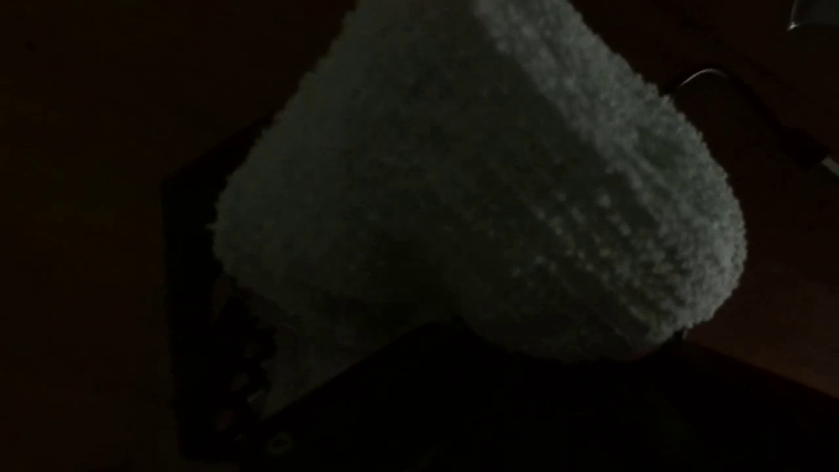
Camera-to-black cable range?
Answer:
0.247 metres
